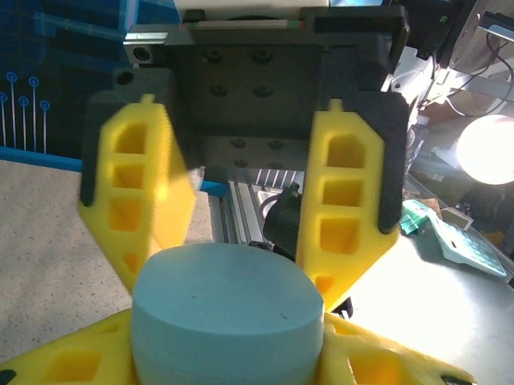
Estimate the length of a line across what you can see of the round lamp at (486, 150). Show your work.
True size ≈ 12.9 cm
Endpoints: (486, 116), (486, 183)
Size in pixels = 183 − 116 = 67 px
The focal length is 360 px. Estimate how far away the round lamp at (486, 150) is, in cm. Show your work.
Distance from the camera = focal length × true size ÷ size in pixels = 360 × 12.9 ÷ 67 = 69.3 cm
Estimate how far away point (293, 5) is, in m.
0.12
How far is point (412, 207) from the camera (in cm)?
76.0
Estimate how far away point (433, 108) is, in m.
0.92
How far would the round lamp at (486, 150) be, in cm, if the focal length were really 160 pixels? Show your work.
Distance from the camera = focal length × true size ÷ size in pixels = 160 × 12.9 ÷ 67 = 30.8 cm
